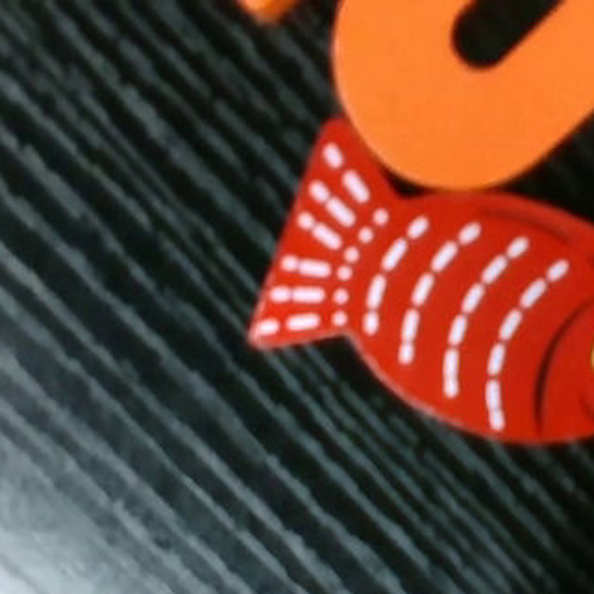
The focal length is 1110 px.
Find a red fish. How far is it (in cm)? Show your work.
Location: (480, 306)
Endpoints: (424, 412), (510, 197)
Size in pixels = √((510 - 424)² + (412 - 197)²) = 232 px
True size ≈ 2.2 cm
Depth = focal length × true size / size in pixels = 1110 × 2.2 / 232 = 10.5 cm
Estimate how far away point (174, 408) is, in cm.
12.2
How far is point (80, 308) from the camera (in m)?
0.119
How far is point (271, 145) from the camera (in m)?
0.114
